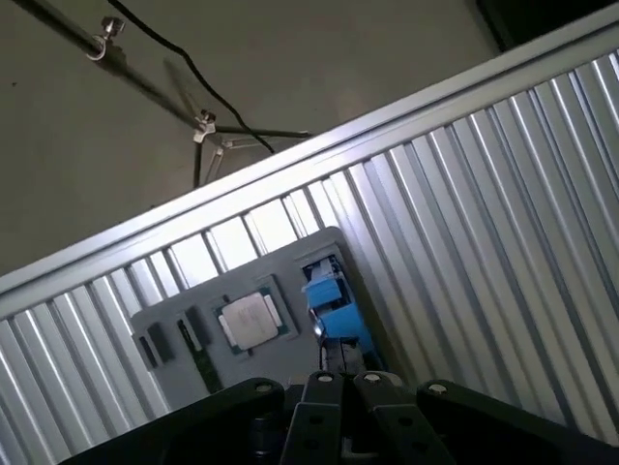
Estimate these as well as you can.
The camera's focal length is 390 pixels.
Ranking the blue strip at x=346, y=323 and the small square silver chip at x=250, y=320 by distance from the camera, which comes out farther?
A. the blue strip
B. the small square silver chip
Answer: B. the small square silver chip
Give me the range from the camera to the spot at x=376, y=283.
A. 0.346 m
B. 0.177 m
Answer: A. 0.346 m
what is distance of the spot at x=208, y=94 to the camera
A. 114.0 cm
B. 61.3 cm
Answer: A. 114.0 cm
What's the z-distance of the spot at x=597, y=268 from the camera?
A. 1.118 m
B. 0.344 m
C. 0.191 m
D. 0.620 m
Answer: B. 0.344 m
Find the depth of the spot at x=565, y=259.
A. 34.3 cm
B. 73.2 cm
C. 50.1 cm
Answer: A. 34.3 cm
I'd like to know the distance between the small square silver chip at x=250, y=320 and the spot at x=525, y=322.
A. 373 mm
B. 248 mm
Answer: B. 248 mm
